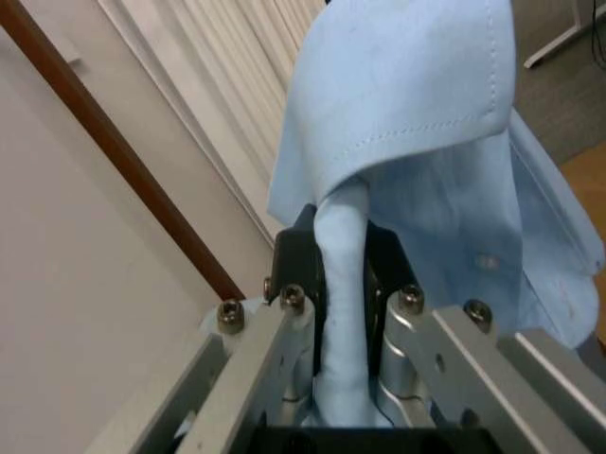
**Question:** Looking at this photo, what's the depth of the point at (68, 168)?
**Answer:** approx. 25.8 in

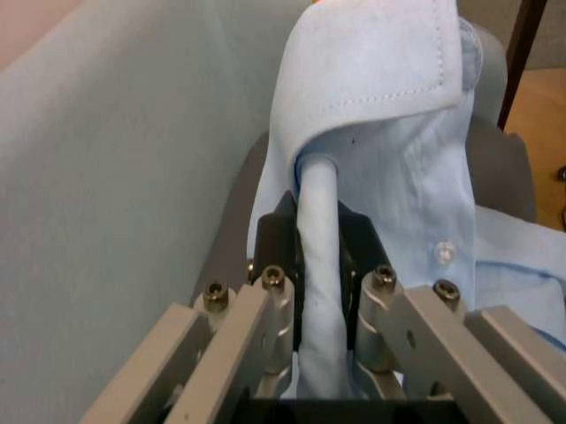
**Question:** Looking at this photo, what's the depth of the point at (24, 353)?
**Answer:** approx. 13.1 in

